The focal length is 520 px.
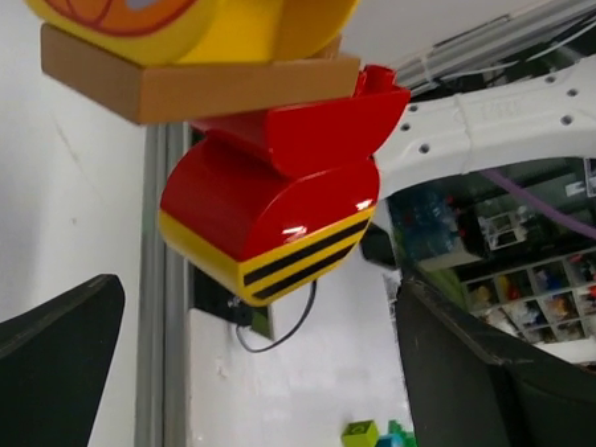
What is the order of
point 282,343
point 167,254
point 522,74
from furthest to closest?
point 522,74 > point 282,343 > point 167,254

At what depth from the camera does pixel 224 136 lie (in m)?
0.13

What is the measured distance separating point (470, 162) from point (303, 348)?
0.878 ft

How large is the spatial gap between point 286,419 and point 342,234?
365 mm

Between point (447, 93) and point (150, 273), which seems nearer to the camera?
point (150, 273)

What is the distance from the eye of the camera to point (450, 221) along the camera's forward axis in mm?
4541

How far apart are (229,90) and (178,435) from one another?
0.31m

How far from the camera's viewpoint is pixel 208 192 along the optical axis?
0.426 feet

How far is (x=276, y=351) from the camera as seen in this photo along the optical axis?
49.7 centimetres

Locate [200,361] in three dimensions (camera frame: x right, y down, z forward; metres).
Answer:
(-0.074, 0.104, 0.388)

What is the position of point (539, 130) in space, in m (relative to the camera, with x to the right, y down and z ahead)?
(0.169, -0.065, 0.373)

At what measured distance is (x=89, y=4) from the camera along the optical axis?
0.261 feet

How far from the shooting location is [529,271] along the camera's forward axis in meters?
5.45

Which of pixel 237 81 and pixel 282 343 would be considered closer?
pixel 237 81

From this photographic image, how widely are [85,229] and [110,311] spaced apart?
222mm

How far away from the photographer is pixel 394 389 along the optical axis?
76.4cm

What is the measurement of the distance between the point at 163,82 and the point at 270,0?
0.95 inches

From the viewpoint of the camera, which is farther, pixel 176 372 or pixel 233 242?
pixel 176 372

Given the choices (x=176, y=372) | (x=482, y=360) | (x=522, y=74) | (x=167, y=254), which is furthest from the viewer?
(x=522, y=74)

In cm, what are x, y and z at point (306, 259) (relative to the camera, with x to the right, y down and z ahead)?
(0.2, 1.0, 14.6)

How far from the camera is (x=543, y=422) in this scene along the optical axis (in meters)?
0.07

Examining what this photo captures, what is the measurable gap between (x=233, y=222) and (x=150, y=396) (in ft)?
0.85

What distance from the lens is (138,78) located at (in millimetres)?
80
